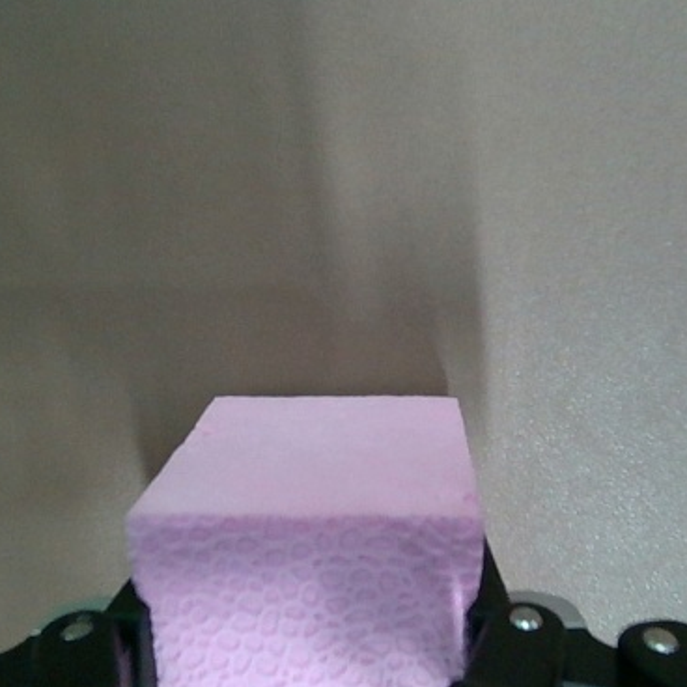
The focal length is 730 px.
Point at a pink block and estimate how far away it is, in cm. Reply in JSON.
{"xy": [307, 536], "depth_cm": 11.4}
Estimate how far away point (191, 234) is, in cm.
17.8
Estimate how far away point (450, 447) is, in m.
0.144
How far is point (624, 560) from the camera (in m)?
0.183
